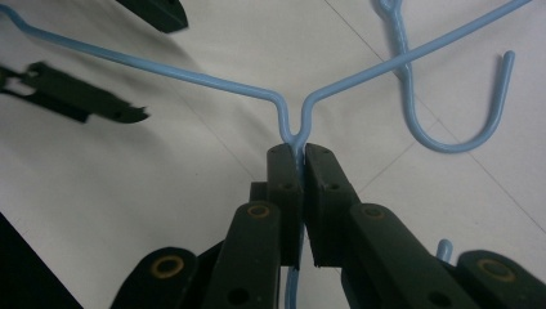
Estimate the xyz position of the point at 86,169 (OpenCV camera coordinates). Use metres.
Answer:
(-0.096, 0.007, 0.144)

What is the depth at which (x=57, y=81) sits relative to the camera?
4.07 inches

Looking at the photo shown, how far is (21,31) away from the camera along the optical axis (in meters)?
0.147

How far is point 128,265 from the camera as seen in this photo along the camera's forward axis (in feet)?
0.468

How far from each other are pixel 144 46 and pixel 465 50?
17.0 cm

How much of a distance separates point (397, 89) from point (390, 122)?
0.018 m

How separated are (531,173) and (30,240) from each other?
0.263m

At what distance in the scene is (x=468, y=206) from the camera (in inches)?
5.70

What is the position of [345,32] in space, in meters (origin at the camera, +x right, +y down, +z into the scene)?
(0.039, -0.065, 0.148)

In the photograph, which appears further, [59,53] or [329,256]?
[59,53]

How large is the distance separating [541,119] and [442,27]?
0.071 m

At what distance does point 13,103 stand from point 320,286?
0.186m

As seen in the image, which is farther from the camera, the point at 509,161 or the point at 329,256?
the point at 509,161

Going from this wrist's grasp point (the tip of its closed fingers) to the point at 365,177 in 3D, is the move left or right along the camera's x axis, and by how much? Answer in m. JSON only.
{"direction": "right", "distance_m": 0.039}

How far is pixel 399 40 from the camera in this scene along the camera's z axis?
14.6 cm

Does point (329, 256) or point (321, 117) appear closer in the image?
point (329, 256)

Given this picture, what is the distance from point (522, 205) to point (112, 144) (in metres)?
0.216

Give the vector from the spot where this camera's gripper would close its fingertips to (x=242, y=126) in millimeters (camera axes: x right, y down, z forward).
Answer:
(-24, -23, 33)

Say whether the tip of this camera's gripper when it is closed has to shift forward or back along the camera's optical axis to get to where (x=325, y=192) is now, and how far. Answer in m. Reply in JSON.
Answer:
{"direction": "back", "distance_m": 0.040}

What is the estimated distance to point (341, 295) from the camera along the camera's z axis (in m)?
0.143

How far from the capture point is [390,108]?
0.146 m

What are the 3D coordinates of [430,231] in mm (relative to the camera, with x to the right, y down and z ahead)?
(83, 39, 144)

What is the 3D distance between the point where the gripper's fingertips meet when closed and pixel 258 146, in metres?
0.039

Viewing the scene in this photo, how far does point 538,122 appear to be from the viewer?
5.77 inches

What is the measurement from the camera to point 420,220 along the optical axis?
0.144 metres
